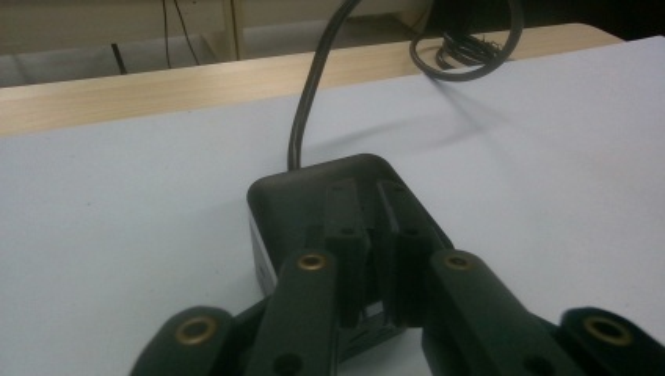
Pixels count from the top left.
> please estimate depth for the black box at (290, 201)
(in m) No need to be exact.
Somewhere near 0.12 m.
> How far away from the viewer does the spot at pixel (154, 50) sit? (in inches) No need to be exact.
I'd estimate 54 in.
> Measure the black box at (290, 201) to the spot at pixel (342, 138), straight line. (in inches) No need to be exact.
I'd say 5 in.
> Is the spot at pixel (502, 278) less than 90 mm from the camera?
no
